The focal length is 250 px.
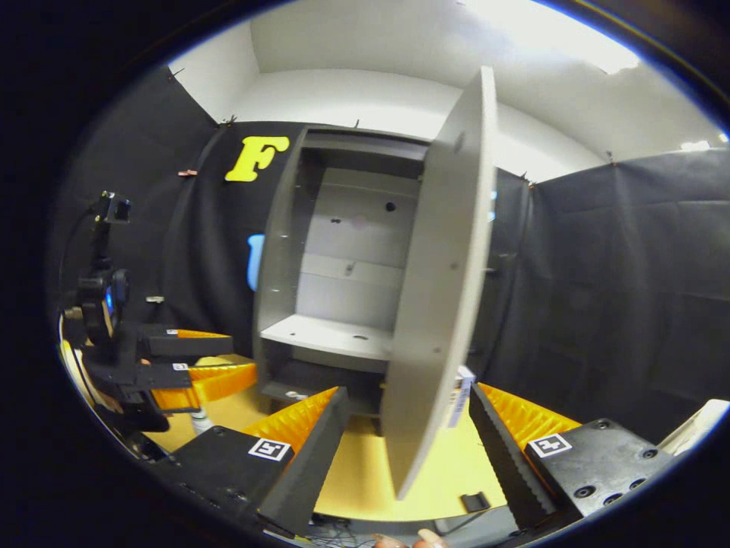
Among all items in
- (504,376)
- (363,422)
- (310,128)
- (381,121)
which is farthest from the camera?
(381,121)

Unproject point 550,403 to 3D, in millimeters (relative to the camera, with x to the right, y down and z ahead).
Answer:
(695, 582, 617)

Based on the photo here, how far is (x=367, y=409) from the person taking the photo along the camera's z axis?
578mm

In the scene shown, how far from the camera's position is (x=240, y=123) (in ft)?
3.165

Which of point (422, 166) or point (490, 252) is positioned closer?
point (422, 166)

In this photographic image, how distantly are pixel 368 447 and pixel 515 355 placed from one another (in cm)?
80.0

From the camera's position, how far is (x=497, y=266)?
101.5cm

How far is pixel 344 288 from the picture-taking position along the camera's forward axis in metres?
0.845

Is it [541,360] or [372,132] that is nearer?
[372,132]

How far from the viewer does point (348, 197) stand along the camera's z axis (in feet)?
2.772

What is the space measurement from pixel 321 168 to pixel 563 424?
911mm

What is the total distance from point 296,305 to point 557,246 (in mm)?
1093

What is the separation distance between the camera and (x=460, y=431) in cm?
61.4

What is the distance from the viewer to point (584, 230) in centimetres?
65.2

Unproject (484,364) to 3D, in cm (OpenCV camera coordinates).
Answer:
(58.7, 52.0, 104.1)

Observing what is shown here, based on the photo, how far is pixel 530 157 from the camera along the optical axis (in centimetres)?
109.2

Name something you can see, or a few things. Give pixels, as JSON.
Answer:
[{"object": "yellow table", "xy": [368, 476]}]

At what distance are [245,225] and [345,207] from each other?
0.477 m
